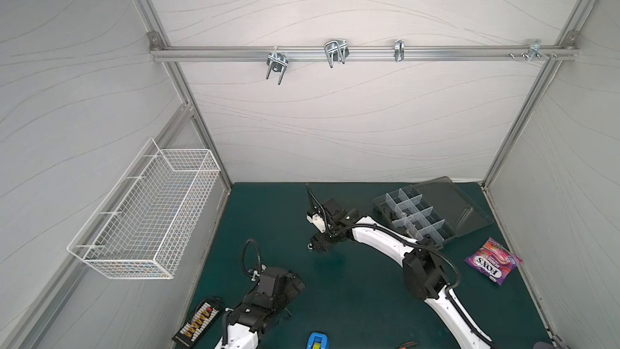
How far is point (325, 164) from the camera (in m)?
1.179
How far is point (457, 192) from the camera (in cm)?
123.2
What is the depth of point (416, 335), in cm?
83.4
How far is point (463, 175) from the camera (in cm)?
126.2
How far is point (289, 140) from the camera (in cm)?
109.0
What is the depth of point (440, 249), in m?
0.981
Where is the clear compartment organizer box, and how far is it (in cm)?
(438, 210), 109.9 cm
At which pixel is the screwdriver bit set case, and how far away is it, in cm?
(207, 309), 86.5 cm
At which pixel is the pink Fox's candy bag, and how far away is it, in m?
(495, 261), 0.966 m
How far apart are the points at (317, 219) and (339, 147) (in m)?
0.360
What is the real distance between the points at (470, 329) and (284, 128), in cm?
90.6
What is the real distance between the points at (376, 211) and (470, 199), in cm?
42.0
